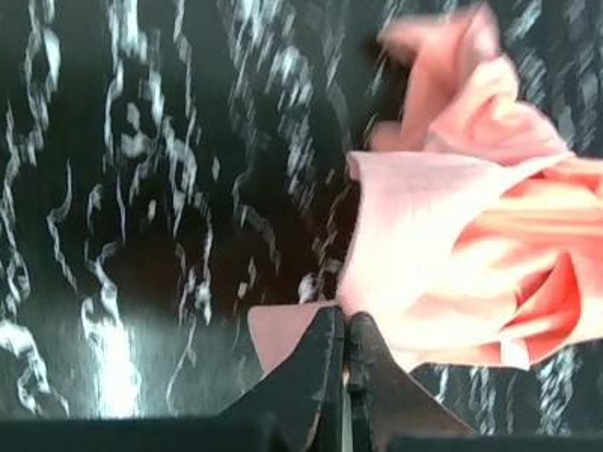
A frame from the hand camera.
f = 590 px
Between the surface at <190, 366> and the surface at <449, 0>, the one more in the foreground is the surface at <190, 366>.
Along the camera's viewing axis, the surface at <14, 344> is 38.4 centimeters out.
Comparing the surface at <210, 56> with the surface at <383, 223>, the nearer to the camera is the surface at <383, 223>.
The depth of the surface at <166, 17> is 45.9 centimeters.
